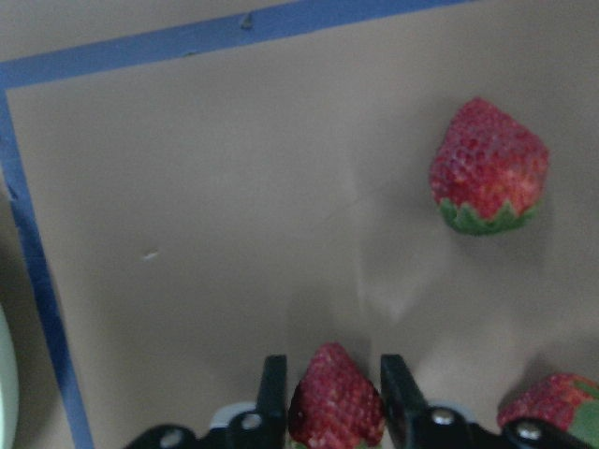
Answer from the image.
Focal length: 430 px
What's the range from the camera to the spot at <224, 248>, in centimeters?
approximately 15.9 cm
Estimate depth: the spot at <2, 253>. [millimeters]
approximately 174 mm
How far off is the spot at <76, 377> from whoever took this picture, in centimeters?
approximately 18.2 cm
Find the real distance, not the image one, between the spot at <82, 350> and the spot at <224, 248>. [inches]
approximately 3.0 in
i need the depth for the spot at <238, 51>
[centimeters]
approximately 14.4 cm
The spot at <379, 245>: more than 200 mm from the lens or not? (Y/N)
N
